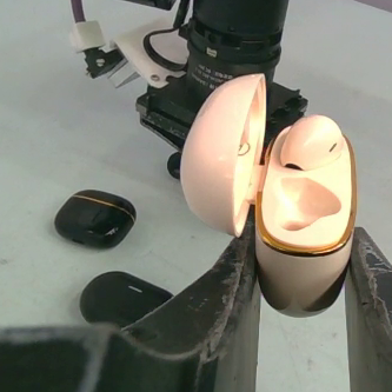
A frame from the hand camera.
What is the direct line distance between the spot at <20, 13> and the open charging case at <309, 224>? (in centimeters) Number only.
=> 63.6
Camera-to-open charging case at <309, 224> range? (in centimeters) Number only.
=> 11.0
What's the camera depth reading for the spot at <20, 13>? (in centimeters) Number only.
=> 66.0
Depth to the spot at <149, 102>, please. (in centimeters) Number only.
=> 34.7
Looking at this photo, what's the depth of the spot at <1, 197>? (in centimeters) Number only.
=> 44.5
Give me the range from the camera to the spot at <320, 322>. (in centimeters) Number only.
=> 34.0
Say which is nearer to the lens: the spot at <234, 113> or the spot at <292, 13>.
=> spot at <234, 113>
